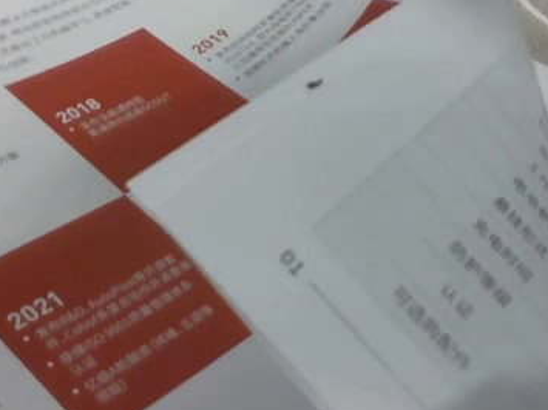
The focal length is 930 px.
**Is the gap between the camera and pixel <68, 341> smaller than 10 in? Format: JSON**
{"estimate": true}

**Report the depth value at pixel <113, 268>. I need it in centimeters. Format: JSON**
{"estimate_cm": 19.3}

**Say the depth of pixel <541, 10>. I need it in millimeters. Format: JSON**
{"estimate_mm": 292}

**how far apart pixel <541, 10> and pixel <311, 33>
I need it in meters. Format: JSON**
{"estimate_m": 0.078}

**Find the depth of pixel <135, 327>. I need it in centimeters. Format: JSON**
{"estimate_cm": 18.2}

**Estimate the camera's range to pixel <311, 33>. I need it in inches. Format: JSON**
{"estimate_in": 10.4}

